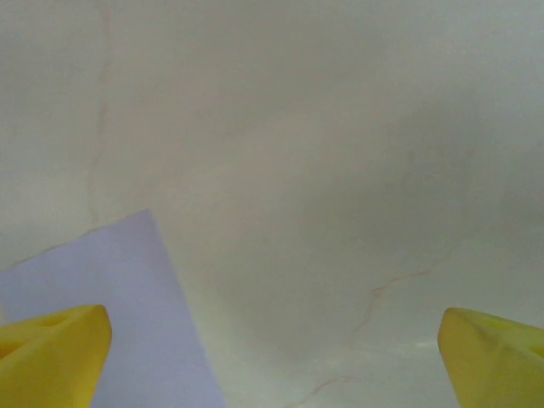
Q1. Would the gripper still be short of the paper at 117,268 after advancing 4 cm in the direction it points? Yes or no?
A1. Yes

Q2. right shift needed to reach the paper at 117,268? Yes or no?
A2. No

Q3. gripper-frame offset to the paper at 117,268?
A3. Left 9.3 cm / down 5.1 cm / forward 9.0 cm

